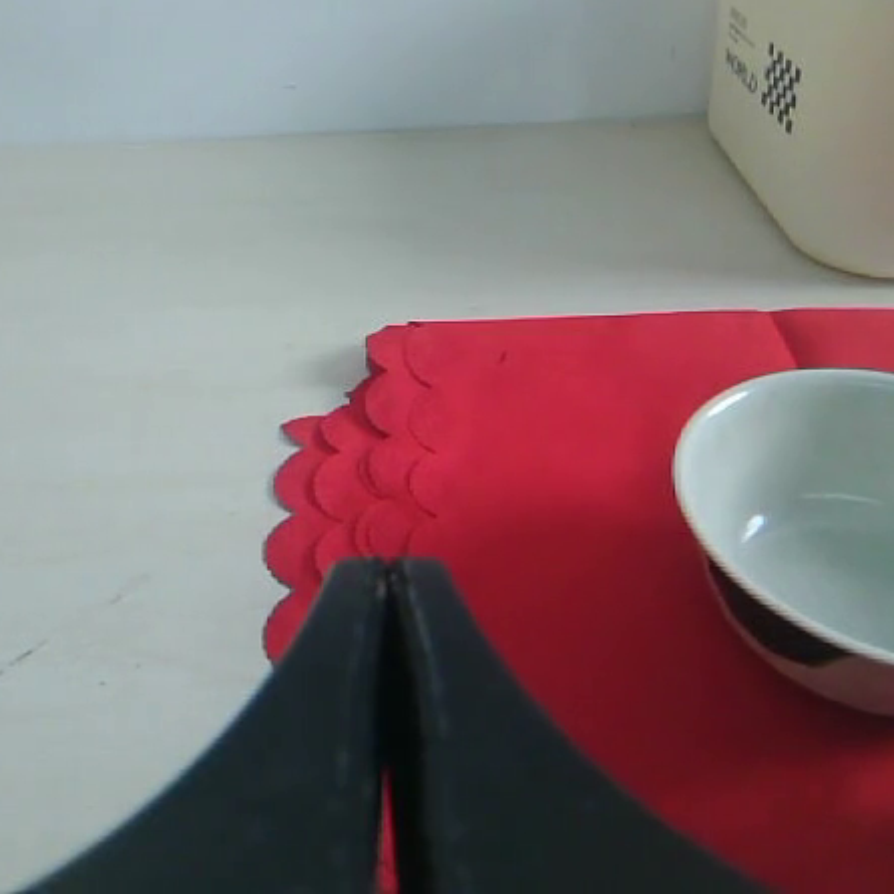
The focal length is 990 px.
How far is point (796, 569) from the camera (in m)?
0.326
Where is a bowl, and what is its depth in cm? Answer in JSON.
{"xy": [870, 535], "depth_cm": 32.6}
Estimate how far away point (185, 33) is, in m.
0.627
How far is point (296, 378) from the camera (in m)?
0.441
